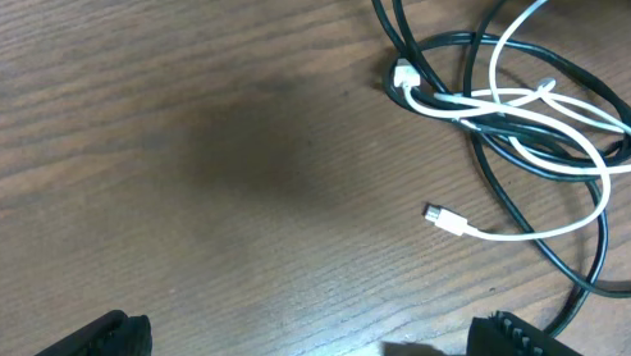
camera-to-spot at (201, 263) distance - 23.7 cm
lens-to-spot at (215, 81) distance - 25.8 cm
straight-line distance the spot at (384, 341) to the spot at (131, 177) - 17.5 cm
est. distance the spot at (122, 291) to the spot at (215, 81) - 13.5 cm
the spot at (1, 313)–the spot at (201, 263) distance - 11.5 cm
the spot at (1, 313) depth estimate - 22.8 cm
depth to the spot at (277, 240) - 24.0 cm
